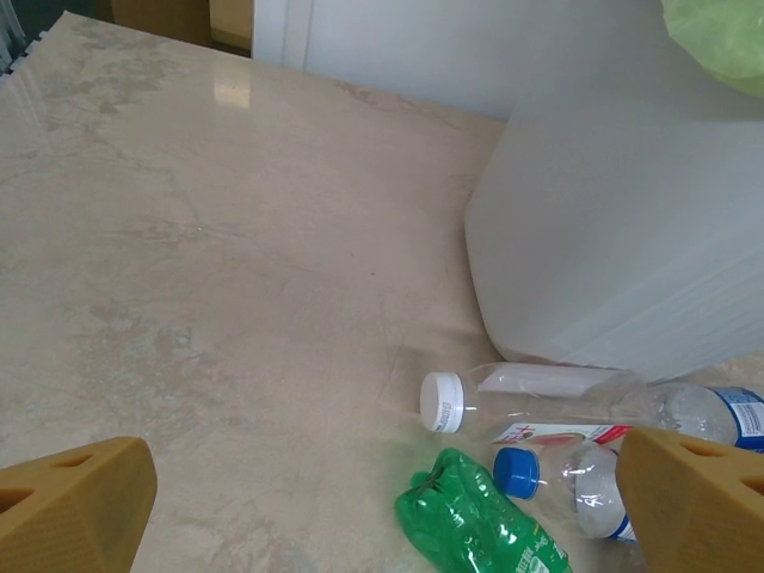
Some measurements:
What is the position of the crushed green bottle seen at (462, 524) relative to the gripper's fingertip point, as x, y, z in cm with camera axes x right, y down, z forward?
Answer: (4.9, 10.7, 17.7)
